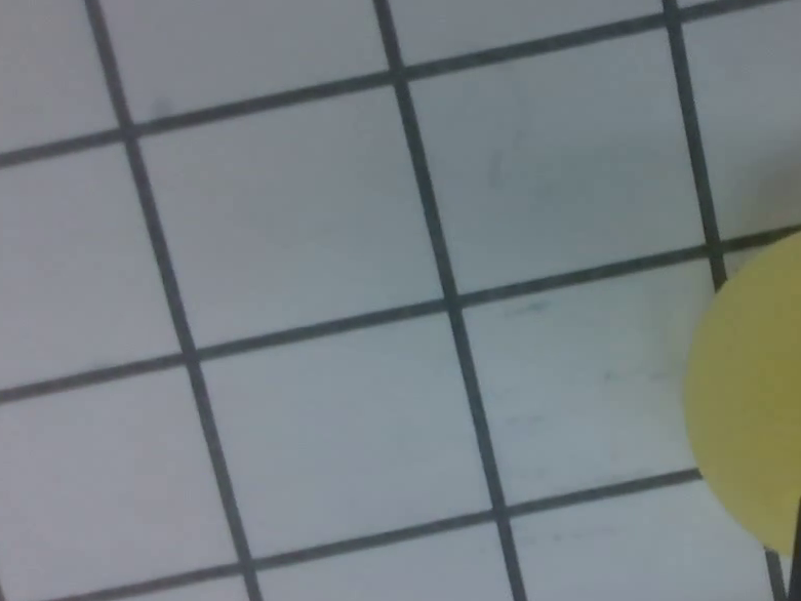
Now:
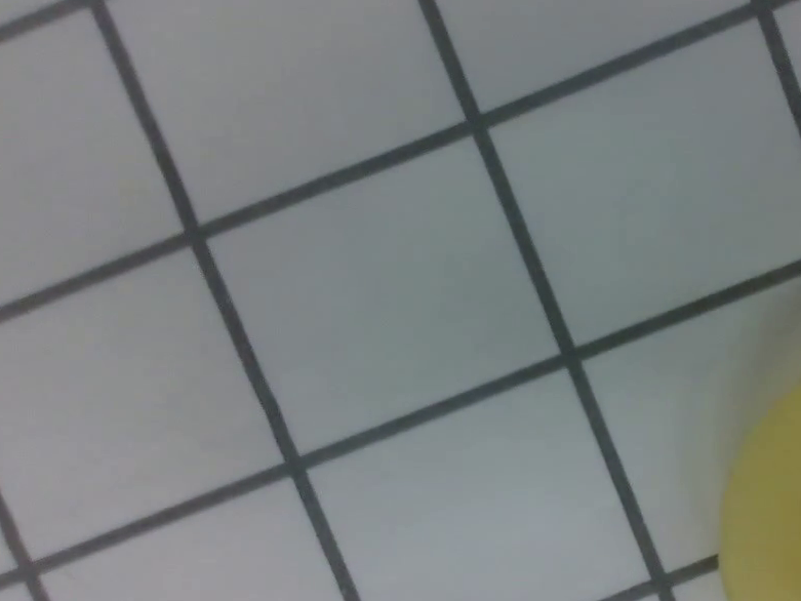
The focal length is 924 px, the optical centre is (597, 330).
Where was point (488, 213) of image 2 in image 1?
out of view
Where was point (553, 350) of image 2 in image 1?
out of view
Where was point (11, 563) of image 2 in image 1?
out of view
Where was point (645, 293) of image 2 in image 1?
out of view
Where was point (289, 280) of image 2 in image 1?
out of view
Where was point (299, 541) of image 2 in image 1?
out of view
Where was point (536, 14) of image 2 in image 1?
out of view
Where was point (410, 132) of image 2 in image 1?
out of view
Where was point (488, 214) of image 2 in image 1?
out of view
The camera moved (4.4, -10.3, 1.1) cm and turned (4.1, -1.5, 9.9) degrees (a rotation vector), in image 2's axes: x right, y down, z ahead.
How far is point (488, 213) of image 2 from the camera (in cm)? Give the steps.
Match in image 1: out of view, so can't triangulate
Depth by eye ≈ 14.7 cm
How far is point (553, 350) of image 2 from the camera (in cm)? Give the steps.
Match in image 1: out of view, so can't triangulate
Depth by eye ≈ 14.9 cm
